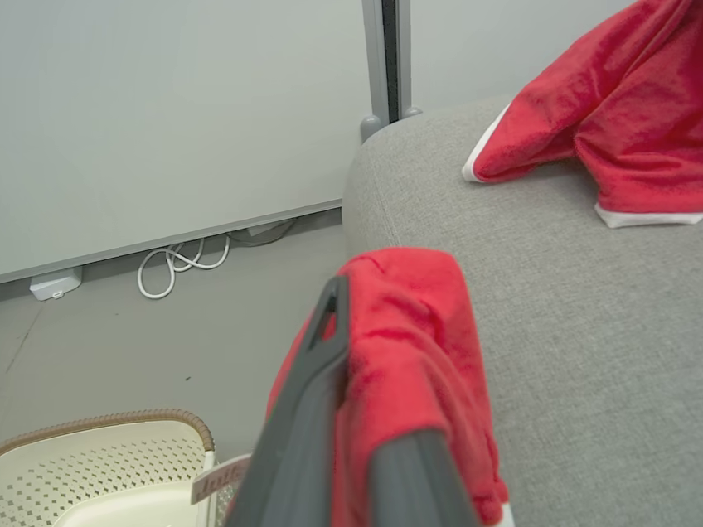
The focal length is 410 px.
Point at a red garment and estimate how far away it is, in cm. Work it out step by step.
Pixel: (639, 105)
Opposite edges: (628, 7), (628, 212)
Span in pixels = 212 - 7 = 205 px
Actual span: about 12.5 cm
Depth = focal length * actual span / span in pixels = 410 * 12.5 / 205 = 25.0 cm
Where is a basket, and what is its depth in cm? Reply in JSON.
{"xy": [71, 499], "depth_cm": 50.5}
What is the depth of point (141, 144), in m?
0.693
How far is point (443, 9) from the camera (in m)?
0.638
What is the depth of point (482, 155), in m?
0.314
